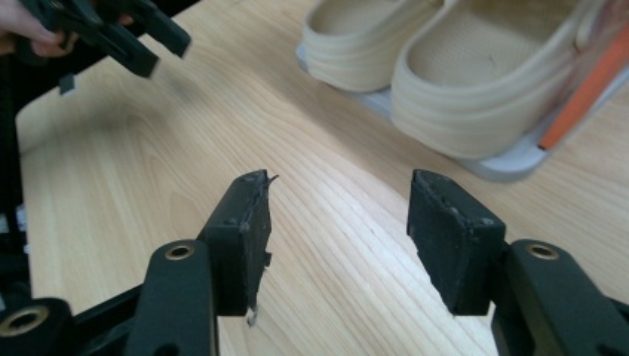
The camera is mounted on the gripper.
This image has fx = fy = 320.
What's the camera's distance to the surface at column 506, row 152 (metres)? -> The camera is 0.20 metres from the surface at column 506, row 152.
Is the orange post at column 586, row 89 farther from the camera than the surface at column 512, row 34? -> no
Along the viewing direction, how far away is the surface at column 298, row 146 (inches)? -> Depth: 10 inches.
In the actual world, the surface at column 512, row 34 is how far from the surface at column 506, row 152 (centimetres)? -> 8 centimetres
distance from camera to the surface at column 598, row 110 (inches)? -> 8 inches or so.
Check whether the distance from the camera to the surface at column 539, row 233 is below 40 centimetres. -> yes
